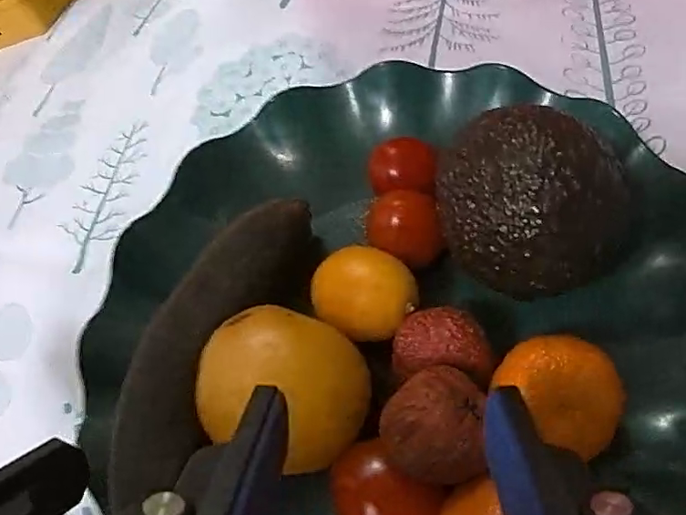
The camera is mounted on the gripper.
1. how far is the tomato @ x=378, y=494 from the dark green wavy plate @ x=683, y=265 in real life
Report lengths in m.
~0.121 m
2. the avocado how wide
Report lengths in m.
~0.059 m
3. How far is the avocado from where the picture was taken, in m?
~0.153 m
